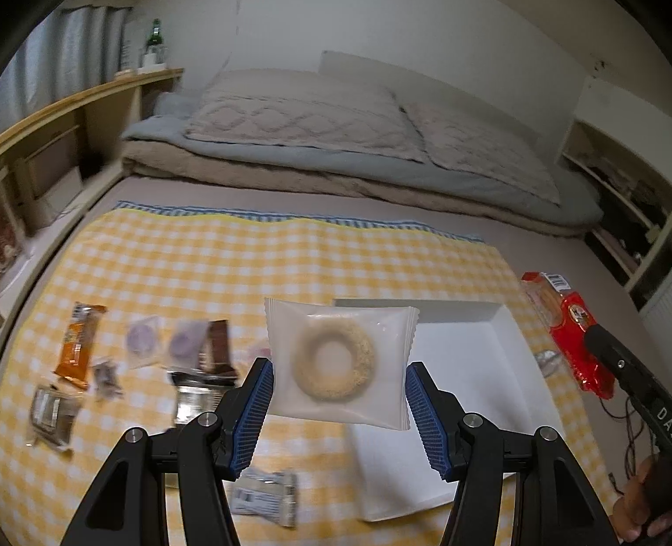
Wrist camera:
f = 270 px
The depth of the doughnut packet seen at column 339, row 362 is 0.115 meters.
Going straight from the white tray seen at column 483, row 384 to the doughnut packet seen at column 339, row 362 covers 0.347 meters.
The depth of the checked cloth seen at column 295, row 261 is 0.470 meters.
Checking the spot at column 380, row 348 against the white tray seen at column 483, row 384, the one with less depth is the spot at column 380, row 348.
